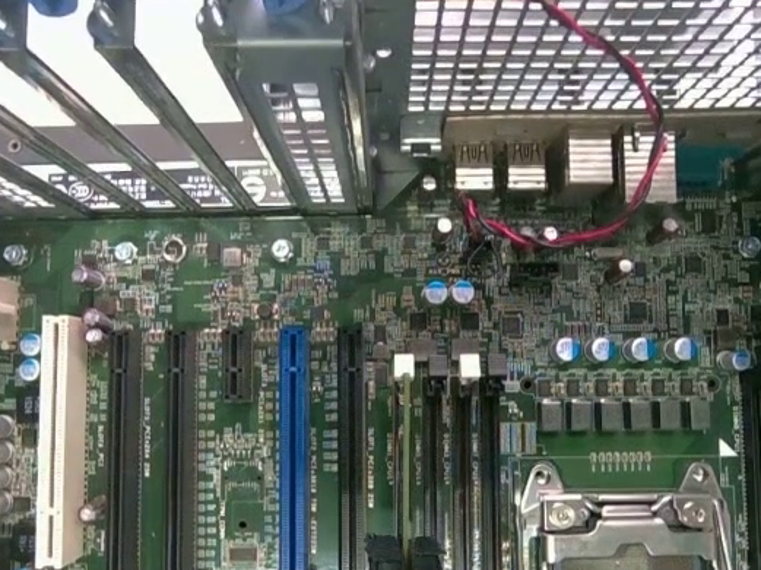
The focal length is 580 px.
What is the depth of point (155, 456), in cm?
20.9
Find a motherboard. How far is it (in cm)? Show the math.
Position in the image: (307, 386)
Edges: (10, 442), (740, 426)
Size in pixels = sqrt((740 - 10)**2 + (442 - 426)**2) = 730 px
Actual size ~ 26.5 cm
Depth = focal length * actual size / size in pixels = 580 * 26.5 / 730 = 21.1 cm
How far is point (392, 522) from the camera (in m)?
0.205
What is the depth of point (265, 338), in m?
0.211
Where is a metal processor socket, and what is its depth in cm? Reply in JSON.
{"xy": [644, 560], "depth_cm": 19.9}
